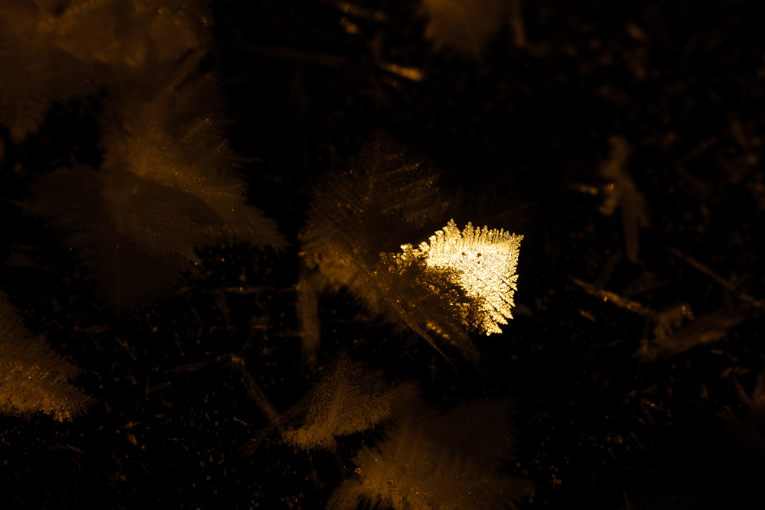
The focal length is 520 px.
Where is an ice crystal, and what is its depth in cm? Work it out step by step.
Pixel: (348, 404)
Endpoints: (284, 438), (412, 383)
Size in pixels = sqrt((412 - 284)^2 + (438 - 383)^2) = 139 px
True size ≈ 1.2 cm
Distance = focal length * true size / size in pixels = 520 * 1.2 / 139 = 4.5 cm
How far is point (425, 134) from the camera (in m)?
0.057
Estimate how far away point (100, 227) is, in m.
0.044
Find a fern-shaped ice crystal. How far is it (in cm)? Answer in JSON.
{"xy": [477, 267], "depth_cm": 4.3}
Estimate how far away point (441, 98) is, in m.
0.059
